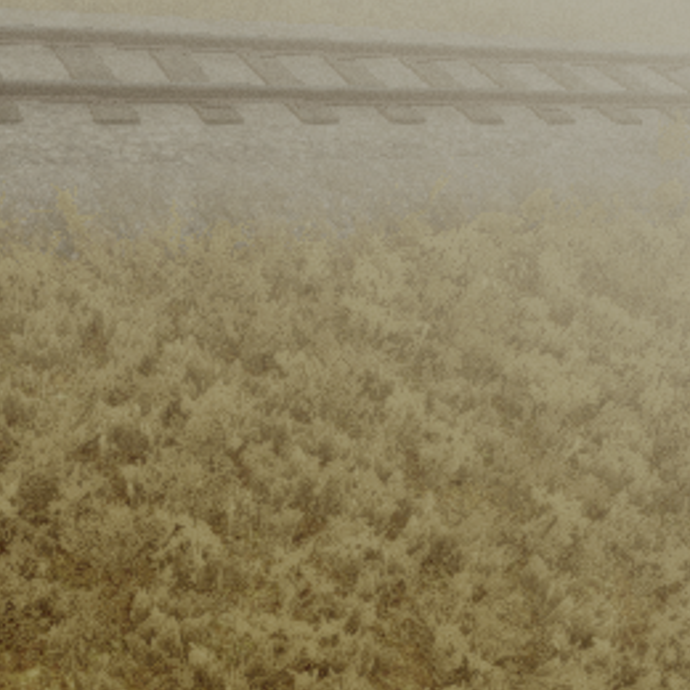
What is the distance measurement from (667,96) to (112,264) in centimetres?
928

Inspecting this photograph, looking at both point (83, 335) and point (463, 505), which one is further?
point (83, 335)

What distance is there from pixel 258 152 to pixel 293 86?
4.18 ft

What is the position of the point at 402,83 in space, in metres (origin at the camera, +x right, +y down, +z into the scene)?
(0.72, -3.34, 12.60)

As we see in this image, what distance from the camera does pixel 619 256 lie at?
10.8 meters

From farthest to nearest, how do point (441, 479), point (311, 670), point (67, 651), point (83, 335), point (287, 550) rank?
point (83, 335) → point (441, 479) → point (287, 550) → point (311, 670) → point (67, 651)

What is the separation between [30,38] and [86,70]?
877mm

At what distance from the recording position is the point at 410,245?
9.93 m

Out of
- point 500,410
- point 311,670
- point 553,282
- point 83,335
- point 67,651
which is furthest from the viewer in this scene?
point 553,282

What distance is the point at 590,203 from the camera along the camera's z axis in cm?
1149

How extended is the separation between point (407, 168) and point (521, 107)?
2890mm

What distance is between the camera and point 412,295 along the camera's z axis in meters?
8.68

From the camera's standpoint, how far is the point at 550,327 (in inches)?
346

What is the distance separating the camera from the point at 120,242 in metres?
8.18

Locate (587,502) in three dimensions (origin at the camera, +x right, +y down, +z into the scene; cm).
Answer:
(190, 128, 671)

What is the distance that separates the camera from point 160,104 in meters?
10.3

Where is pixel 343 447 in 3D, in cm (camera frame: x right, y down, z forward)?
(-2, 86, 684)

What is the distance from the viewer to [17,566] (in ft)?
16.3

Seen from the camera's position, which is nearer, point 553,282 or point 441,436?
point 441,436

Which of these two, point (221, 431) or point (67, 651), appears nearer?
point (67, 651)

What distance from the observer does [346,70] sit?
40.6ft

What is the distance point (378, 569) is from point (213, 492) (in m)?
1.30

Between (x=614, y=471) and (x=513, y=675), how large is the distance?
2.78 meters
